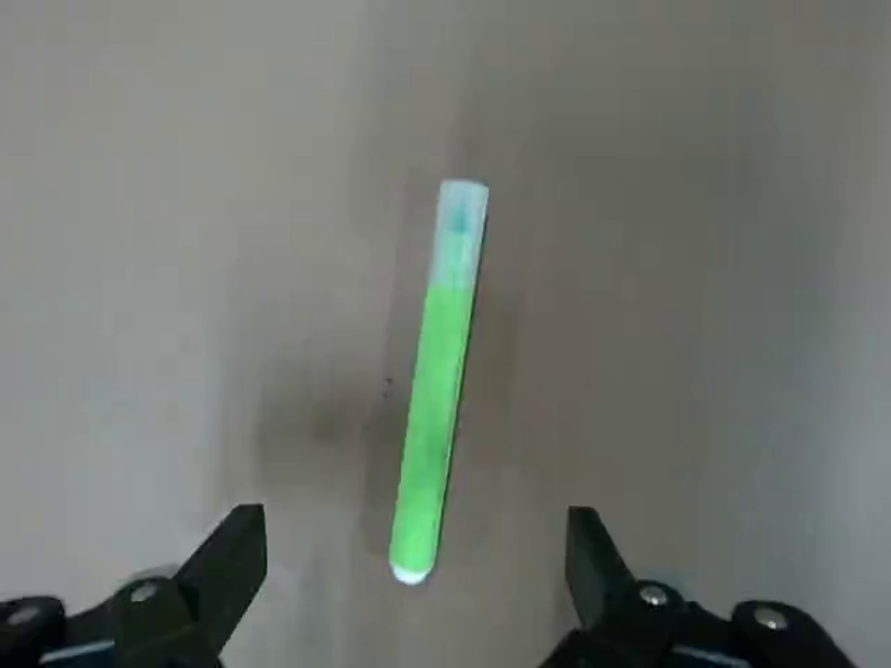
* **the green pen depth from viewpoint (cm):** 17
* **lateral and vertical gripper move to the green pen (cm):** right 1 / up 4
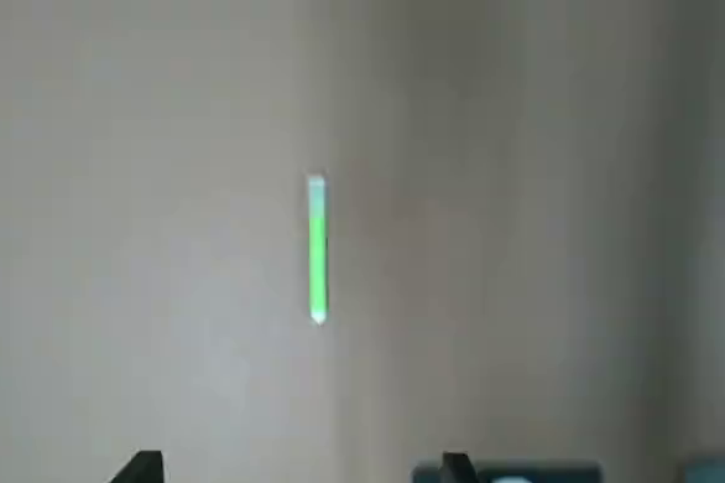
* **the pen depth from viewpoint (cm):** 44
